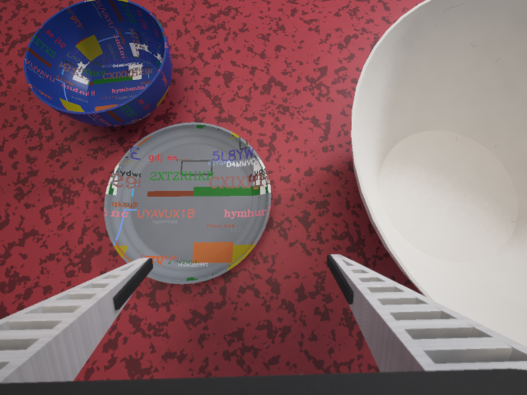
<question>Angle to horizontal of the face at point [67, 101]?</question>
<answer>61 degrees</answer>
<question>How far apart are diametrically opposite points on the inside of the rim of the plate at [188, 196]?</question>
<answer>13 centimetres</answer>
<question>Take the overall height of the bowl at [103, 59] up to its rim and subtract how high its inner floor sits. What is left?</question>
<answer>4 centimetres</answer>
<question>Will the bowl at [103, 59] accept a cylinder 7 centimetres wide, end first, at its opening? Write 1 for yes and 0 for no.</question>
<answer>1</answer>
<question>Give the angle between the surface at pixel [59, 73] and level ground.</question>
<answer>65 degrees</answer>
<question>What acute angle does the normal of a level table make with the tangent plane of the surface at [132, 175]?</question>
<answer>62 degrees</answer>
